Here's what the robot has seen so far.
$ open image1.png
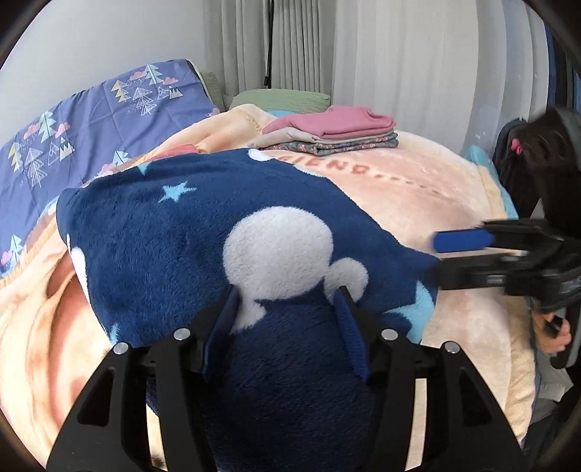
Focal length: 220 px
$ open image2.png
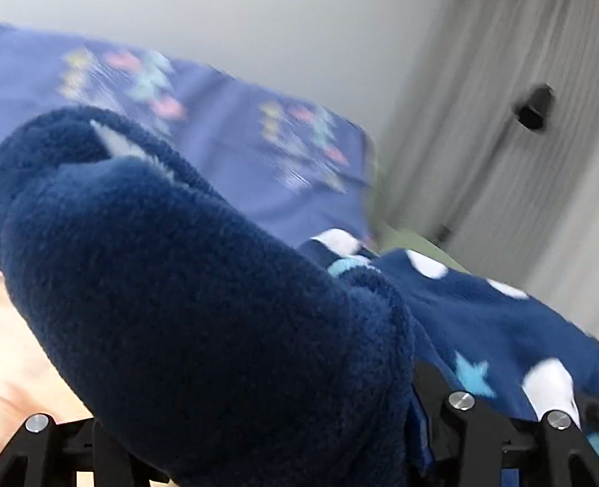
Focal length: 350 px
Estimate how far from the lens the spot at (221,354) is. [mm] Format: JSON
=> {"answer_mm": 63}
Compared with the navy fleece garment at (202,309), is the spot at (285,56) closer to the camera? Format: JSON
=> {"answer": false}
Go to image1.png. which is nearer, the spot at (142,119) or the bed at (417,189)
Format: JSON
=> {"answer": "bed at (417,189)"}
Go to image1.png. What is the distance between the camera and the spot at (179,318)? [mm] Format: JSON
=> {"answer_mm": 89}
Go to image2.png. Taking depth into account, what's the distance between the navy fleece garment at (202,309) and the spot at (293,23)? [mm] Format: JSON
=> {"answer_mm": 1220}
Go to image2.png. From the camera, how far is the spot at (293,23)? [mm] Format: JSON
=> {"answer_mm": 1018}
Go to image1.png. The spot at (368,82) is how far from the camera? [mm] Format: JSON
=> {"answer_mm": 770}
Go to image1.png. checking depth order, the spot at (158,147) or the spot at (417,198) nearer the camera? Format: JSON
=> {"answer": "spot at (417,198)"}
